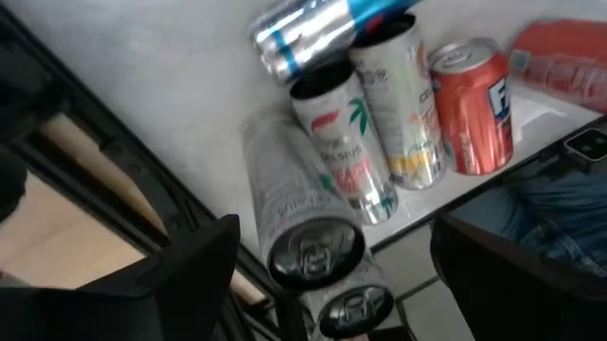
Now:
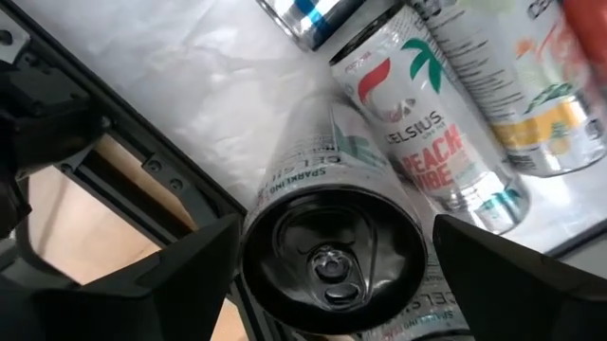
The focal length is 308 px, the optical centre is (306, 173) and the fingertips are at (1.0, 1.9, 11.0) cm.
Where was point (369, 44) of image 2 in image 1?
[328, 96]
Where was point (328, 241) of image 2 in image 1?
[315, 242]
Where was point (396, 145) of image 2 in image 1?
[329, 162]
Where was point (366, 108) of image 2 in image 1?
[313, 135]
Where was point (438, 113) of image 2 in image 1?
[360, 147]
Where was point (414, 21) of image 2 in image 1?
[358, 85]
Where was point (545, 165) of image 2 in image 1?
[409, 183]
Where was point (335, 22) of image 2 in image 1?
[305, 70]
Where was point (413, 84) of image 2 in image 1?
[350, 128]
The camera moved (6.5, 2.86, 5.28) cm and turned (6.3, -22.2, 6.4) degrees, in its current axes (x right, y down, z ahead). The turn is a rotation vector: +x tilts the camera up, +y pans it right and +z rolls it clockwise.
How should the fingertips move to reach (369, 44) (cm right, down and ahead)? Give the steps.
Same point in image 1: (328, 96)
Lens distortion: small
With the camera's turn undone = (328, 96) rotated by (-6.3, 22.2, -6.4) degrees = (448, 116)
Parallax in x = 448 - 369 = 79 px
Pixels from centre = 448 - 306 = 142 px
Depth = (focal length · move right - pixels from centre · move ahead) / parallax = (308 · 6.5 - 142 · 5.28) / 79 = (2002 - 749.76) / 79 = 1252.24 / 79 = 15.9 cm
Right of the camera = (x - centre x) · depth / focal length = (369 - 306) · 15.9 / 308 = 3.3 cm
Down from the camera = (y - centre y) · depth / focal length = (44 - 173) · 15.9 / 308 = -6.7 cm
From the fingertips = (right, down, depth) - fingertips = (3.3, -6.7, 15.9) - (1.0, 1.9, 11.0) = (2.3, -8.6, 4.9) cm
Would closing now pinch that exact spot? no
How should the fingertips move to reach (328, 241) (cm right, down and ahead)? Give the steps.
Same point in image 1: (315, 242)
Lens distortion: small
With the camera's turn undone = (315, 242) rotated by (-6.3, 22.2, -6.4) degrees = (456, 279)
Parallax in x = 456 - 328 = 128 px
Pixels from centre = 456 - 306 = 150 px
Depth = (focal length · move right - pixels from centre · move ahead) / parallax = (308 · 6.5 - 150 · 5.28) / 128 = (2002 - 792) / 128 = 1210 / 128 = 9.5 cm
Right of the camera = (x - centre x) · depth / focal length = (328 - 306) · 9.5 / 308 = 0.7 cm
Down from the camera = (y - centre y) · depth / focal length = (241 - 173) · 9.5 / 308 = 2.1 cm
From the fingertips = (right, down, depth) - fingertips = (0.7, 2.1, 9.5) - (1.0, 1.9, 11.0) = (-0.3, 0.2, -1.5) cm
Would closing now pinch that exact spot? yes
